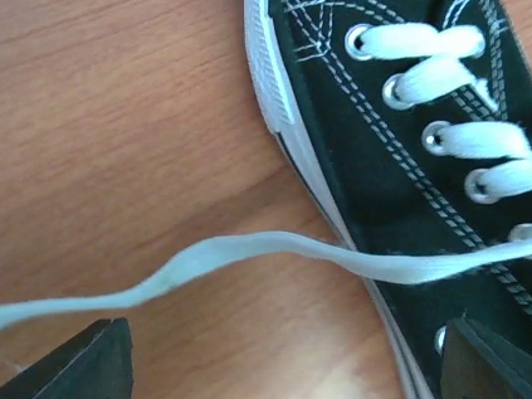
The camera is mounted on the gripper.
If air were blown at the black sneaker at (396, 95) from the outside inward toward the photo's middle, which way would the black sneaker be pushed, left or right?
Left.
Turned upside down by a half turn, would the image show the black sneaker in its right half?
No.
